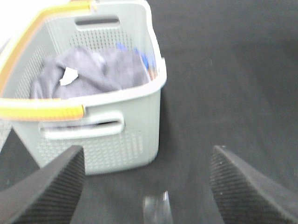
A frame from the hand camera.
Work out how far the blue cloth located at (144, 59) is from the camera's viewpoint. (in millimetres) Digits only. 595
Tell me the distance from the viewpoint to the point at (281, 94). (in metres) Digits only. 0.580
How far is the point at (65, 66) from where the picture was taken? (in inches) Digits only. 18.5
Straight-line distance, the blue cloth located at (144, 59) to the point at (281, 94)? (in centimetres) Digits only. 35.2
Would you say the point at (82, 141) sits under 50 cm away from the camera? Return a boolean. true
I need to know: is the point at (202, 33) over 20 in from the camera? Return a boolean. true
